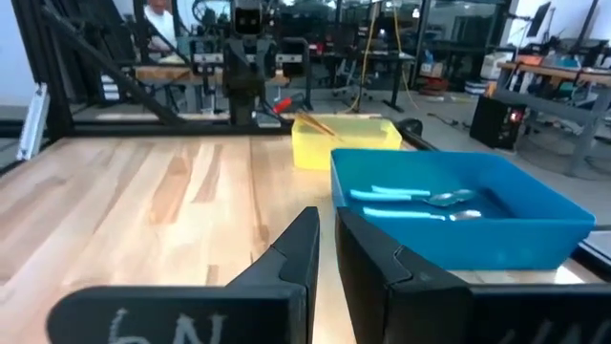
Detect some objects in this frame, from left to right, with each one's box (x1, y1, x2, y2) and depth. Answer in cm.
- yellow plastic bin: [292, 116, 402, 170]; 52.7 cm
- wooden chopsticks: [297, 112, 339, 139]; 59.7 cm
- computer monitor: [318, 23, 359, 54]; 400.1 cm
- blue plastic bin: [331, 149, 596, 269]; 29.4 cm
- spoon with blue handle: [349, 189, 475, 207]; 44.1 cm
- spoon with blue handle: [363, 207, 482, 222]; 40.0 cm
- computer monitor: [373, 14, 396, 46]; 453.4 cm
- black computer case: [470, 96, 526, 150]; 319.7 cm
- computer monitor: [527, 2, 551, 37]; 354.4 cm

